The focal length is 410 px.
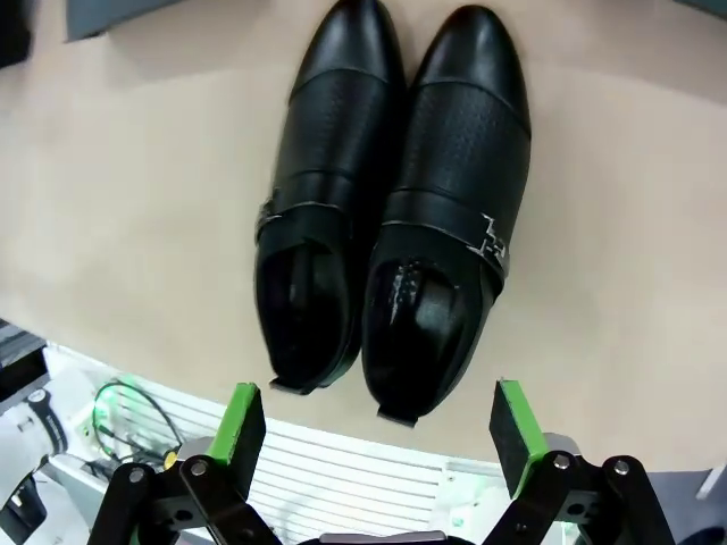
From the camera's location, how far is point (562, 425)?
0.999 feet

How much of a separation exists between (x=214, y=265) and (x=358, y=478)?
38.6 cm

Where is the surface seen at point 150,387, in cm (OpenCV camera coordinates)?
(-36.3, 18.1, 61.9)

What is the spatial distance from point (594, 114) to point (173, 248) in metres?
0.367

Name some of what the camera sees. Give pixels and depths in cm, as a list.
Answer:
- small silvery metal buckle (494, 241): 21.3 cm
- strapped dress shoes (386, 226): 20.6 cm

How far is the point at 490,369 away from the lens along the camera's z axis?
0.308m

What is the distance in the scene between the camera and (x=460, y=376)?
9.41 inches

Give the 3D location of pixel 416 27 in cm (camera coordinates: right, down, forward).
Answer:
(3.7, -17.9, 25.2)

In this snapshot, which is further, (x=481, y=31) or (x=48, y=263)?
(x=48, y=263)

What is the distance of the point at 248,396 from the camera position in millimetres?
120

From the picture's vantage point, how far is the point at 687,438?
27.5 centimetres

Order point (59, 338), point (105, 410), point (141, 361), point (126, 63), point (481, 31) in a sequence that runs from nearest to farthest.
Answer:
point (481, 31), point (126, 63), point (141, 361), point (59, 338), point (105, 410)

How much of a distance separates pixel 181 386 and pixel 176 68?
0.320 m

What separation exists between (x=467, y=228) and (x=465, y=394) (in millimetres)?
168

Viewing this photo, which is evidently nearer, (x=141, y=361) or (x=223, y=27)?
(x=223, y=27)

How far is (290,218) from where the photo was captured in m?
0.224

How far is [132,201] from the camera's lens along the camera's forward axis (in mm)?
357

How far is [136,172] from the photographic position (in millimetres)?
346
